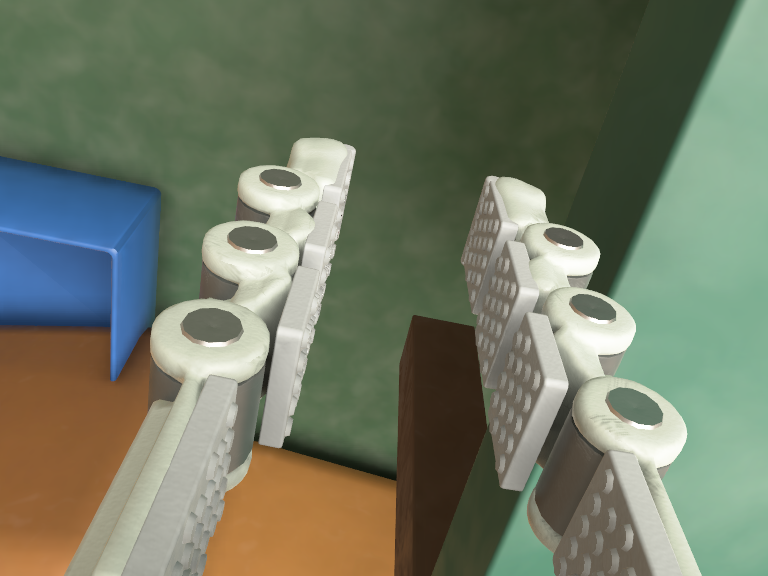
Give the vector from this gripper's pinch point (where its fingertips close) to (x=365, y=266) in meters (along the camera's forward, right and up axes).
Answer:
(0.914, -0.032, 0.023)

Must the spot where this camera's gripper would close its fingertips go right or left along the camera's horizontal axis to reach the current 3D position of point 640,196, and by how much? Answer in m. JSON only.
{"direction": "right", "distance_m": 0.052}

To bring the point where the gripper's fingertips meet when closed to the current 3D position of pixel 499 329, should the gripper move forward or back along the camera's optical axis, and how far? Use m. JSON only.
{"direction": "back", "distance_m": 0.022}

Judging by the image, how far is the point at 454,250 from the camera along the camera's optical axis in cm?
104.5

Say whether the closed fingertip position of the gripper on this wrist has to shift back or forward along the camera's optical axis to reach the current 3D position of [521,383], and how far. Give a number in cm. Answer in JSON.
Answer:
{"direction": "back", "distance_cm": 3.9}

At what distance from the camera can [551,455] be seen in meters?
0.10

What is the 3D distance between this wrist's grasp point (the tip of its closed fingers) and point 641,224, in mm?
53

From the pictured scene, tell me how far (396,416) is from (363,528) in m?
0.19

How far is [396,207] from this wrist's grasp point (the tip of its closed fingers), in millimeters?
869

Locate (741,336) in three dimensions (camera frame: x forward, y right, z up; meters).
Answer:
(0.176, 0.086, -0.012)

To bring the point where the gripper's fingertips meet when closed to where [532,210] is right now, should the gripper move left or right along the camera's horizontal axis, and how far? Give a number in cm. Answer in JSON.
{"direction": "right", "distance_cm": 2.5}

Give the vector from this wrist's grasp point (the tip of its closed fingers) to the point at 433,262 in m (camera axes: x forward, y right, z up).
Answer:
(0.907, 0.066, 0.028)

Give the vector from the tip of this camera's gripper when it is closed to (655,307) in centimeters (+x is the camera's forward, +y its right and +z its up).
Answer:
(2.3, 5.9, -1.3)

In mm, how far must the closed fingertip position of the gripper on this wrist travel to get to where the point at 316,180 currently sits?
24

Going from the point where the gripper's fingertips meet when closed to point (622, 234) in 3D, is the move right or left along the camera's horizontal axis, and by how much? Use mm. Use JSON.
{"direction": "right", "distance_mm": 50}

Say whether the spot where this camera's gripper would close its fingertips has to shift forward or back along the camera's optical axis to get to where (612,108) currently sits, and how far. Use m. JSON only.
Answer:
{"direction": "forward", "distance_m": 0.044}

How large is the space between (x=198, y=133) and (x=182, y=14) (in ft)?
0.49

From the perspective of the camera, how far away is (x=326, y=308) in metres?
1.10

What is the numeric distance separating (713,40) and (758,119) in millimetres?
19

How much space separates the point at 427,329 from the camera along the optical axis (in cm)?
66.7
